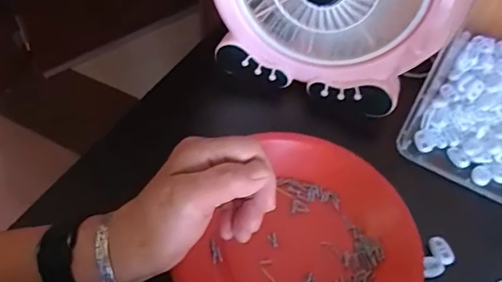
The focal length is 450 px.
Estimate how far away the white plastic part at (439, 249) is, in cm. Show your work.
Edge pixels: (432, 237), (450, 265)
Real span ≈ 2.8 cm
Span in the image = √((450 − 432)² + (265 − 237)²) = 33 px
Depth = focal length × real span / span in the image = 450 × 2.8 / 33 = 38.2 cm
